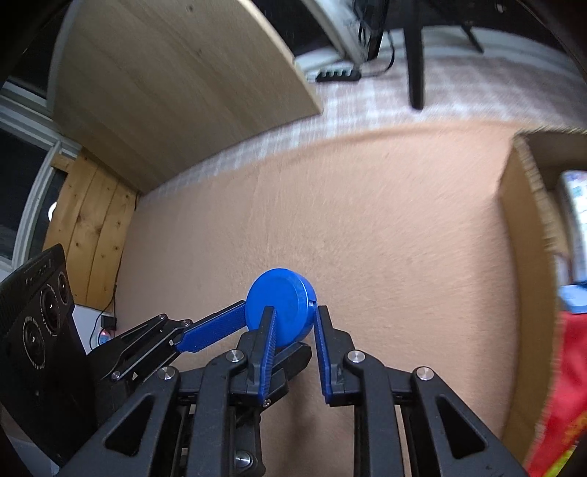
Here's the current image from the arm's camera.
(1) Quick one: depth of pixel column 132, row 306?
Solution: 39.6 centimeters
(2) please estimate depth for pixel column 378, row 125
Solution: 18.4 centimeters
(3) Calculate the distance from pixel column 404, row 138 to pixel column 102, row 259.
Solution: 72.1 centimeters
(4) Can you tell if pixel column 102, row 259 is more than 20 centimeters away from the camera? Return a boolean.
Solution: true
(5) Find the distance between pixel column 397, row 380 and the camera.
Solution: 6.7 centimeters
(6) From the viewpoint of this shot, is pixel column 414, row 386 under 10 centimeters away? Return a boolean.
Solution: true
